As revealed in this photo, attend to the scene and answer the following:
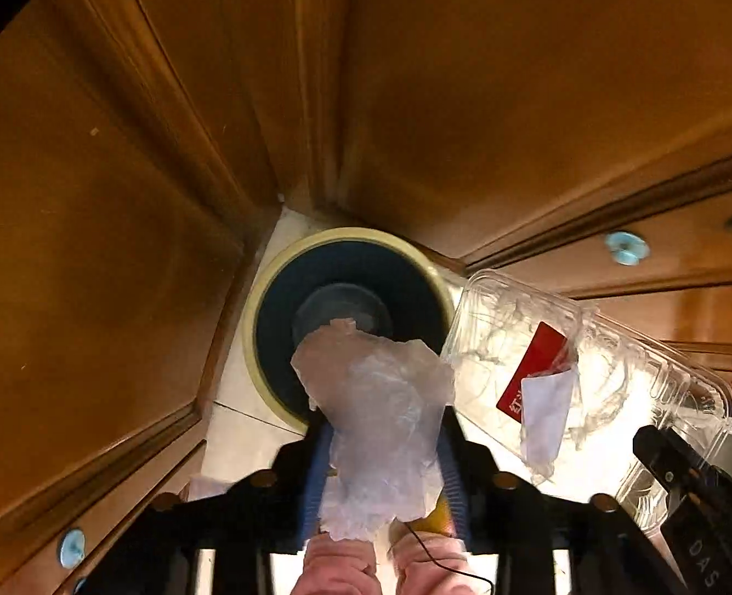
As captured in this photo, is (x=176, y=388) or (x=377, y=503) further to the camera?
(x=176, y=388)

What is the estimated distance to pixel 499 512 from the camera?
6.5 centimetres

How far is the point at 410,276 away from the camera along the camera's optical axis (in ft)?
1.345

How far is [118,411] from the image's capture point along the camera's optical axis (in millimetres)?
212

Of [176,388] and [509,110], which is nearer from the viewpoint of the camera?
[509,110]

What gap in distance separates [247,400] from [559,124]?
59.4 cm

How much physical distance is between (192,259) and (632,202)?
1.221ft

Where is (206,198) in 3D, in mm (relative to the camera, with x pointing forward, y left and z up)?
(277, 145, 93)

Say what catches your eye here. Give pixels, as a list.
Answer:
- round trash bin (266, 311)
- box (590, 355)
- crumpled clear plastic bag (381, 410)

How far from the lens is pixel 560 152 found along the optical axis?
0.177m

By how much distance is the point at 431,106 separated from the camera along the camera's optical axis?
0.642 feet

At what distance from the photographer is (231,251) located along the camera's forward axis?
15.84 inches

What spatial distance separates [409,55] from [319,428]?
194 millimetres

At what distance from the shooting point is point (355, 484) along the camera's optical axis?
114 millimetres

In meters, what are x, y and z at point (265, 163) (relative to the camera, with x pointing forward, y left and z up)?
(0.380, 0.122, 0.165)

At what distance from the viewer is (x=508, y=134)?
0.618 ft

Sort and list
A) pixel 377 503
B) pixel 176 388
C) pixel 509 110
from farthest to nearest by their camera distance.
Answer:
pixel 176 388 → pixel 509 110 → pixel 377 503

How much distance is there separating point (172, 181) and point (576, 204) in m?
0.300
